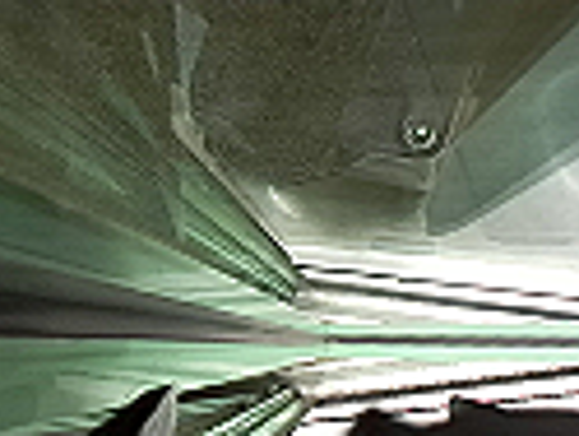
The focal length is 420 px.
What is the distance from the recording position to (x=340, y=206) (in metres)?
0.989

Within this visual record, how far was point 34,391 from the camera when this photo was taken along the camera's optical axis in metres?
0.166

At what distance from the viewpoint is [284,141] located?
0.983 meters

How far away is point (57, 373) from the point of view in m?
0.178

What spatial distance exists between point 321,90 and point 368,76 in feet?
0.363

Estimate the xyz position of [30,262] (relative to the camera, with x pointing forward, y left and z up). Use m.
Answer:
(0.163, 0.106, -0.018)

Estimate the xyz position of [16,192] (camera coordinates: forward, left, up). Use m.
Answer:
(0.152, 0.105, 0.010)

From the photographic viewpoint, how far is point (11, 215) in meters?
0.152

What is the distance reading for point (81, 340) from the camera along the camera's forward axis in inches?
7.43

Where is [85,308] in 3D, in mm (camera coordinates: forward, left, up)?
(191, 96, -43)

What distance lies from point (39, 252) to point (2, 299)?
2.4cm

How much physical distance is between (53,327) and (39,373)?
0.019 m

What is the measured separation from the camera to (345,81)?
0.986 m

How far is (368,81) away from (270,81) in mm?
225

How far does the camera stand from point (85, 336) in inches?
7.51

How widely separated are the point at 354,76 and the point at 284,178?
0.285m

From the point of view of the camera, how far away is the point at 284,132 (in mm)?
982
